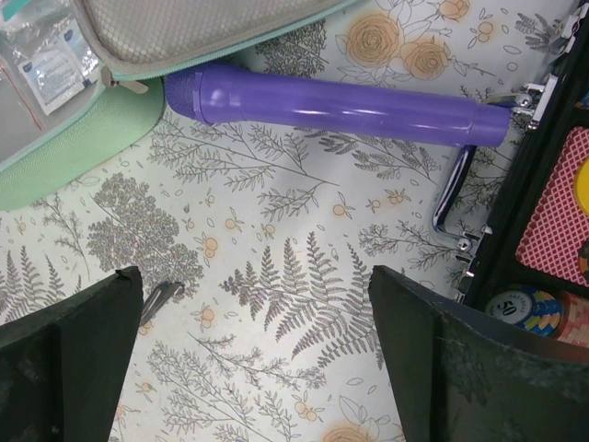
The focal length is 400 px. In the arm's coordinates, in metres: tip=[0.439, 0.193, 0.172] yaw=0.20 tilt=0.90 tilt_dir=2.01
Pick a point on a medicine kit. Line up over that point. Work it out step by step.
Medicine kit: pixel (14, 94)
Going straight down, the gripper lands at: (320, 247)
Gap right in the image ~ -0.284 m
Gap up in the image ~ 0.142 m
Image right, in the arm's axes = (cos(yaw), sin(yaw)) = (cos(0.20), sin(0.20)) = (0.980, 0.199)
Image up, in the arm's axes = (-sin(yaw), cos(yaw)) = (-0.199, 0.980)
Move = gap right * image right + gap up * image up = -0.284 * (0.980, 0.199) + 0.142 * (-0.199, 0.980) = (-0.307, 0.083) m
Target = tip + move = (0.439, 0.193) + (-0.307, 0.083) = (0.132, 0.276) m
Length of the move = sqrt((-0.307)**2 + 0.083**2) = 0.318 m
Already lined up (within 0.02 m)? 0.318 >= 0.02, so no
